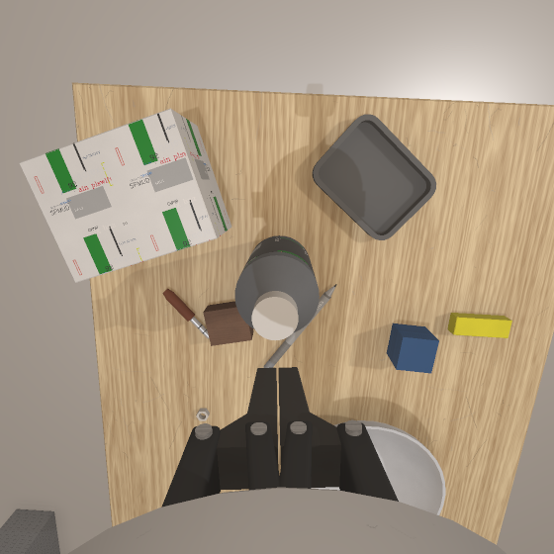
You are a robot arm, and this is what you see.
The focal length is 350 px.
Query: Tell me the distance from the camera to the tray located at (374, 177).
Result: 34.4 centimeters.
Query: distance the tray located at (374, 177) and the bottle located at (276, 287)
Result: 17.5 centimeters.
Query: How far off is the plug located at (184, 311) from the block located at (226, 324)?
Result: 4.9 centimeters.
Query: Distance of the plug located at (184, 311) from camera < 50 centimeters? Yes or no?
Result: Yes.
